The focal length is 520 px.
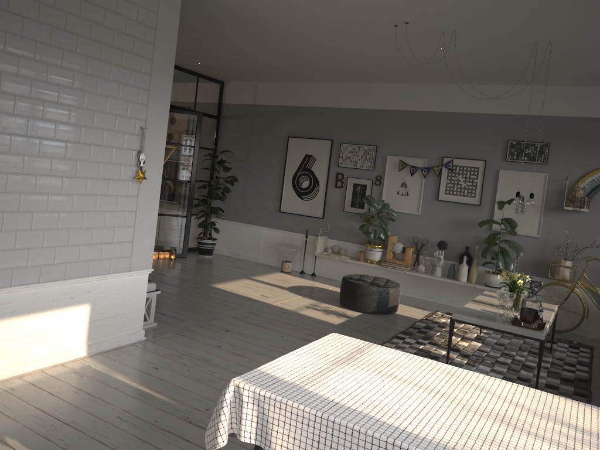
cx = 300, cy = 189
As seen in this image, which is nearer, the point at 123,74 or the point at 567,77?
the point at 123,74

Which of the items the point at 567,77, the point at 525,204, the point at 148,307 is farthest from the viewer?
the point at 525,204

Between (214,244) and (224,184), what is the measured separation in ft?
3.28

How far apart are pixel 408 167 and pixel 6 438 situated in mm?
5844

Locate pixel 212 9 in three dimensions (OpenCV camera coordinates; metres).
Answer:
(-0.84, -1.73, 4.99)

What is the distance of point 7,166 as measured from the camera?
10.4ft

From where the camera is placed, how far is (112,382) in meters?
3.45

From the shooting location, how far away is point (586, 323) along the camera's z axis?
6.23 meters

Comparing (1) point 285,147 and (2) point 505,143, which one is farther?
(1) point 285,147

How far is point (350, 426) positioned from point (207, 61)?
263 inches

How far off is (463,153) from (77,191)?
5.10 metres

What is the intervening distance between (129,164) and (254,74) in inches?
176

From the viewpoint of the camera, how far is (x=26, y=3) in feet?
10.4

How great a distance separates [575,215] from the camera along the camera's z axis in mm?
6326

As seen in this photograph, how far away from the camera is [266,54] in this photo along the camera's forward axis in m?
6.61

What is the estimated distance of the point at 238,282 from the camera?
6.91 meters

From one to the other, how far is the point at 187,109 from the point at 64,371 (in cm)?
552

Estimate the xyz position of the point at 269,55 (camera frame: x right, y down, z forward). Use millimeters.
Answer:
(-397, -1724, 6688)

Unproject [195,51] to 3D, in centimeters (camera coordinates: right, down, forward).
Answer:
(-139, -185, 695)

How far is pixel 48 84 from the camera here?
3.35 meters

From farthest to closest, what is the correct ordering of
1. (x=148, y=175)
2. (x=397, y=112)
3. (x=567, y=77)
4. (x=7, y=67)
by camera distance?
(x=397, y=112)
(x=567, y=77)
(x=148, y=175)
(x=7, y=67)

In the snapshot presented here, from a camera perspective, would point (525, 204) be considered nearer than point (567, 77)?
No

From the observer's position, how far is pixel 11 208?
3.23 meters
